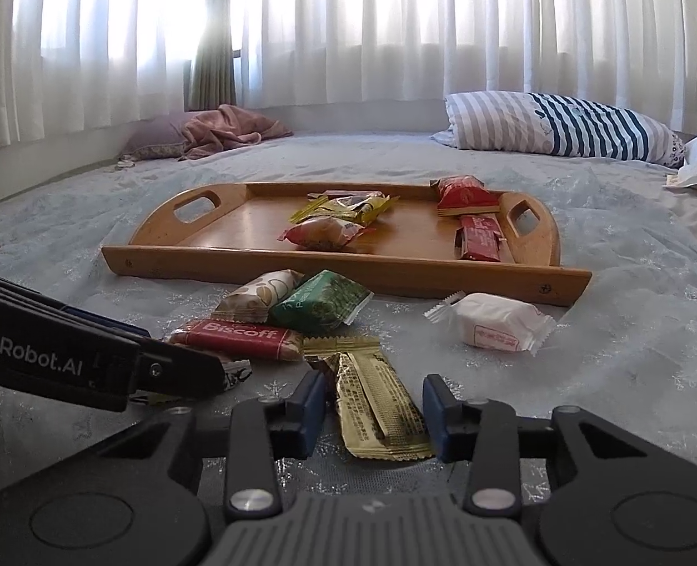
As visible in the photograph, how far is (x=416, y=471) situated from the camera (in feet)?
0.395

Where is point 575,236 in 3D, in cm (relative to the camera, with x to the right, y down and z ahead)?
(21.7, -4.5, 35.4)

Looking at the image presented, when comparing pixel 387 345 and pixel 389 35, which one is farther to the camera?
pixel 389 35

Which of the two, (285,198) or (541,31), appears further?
(541,31)

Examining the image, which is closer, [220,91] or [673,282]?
[673,282]

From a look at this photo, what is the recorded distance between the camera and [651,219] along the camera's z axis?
1.254ft

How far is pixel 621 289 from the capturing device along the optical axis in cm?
25.4

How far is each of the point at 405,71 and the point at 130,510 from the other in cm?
183.7

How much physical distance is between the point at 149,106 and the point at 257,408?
5.393 feet

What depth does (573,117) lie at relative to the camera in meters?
1.174

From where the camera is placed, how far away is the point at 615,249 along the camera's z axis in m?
0.323

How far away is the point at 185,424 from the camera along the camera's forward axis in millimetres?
80

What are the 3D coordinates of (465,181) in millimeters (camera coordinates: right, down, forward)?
(122, -107, 415)

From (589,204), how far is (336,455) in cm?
47.4

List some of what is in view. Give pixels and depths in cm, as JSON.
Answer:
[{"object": "green pack", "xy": [321, 300], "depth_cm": 21.0}, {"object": "white pack", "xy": [490, 319], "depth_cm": 20.0}, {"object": "Biscoff pack", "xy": [237, 339], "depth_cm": 18.8}, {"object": "gold pack", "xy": [376, 408], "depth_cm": 13.4}, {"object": "wooden tray", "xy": [246, 227], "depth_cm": 40.2}]

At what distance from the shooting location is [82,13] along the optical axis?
3.012 feet

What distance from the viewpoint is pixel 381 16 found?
60.24 inches

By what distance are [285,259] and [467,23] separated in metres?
1.680
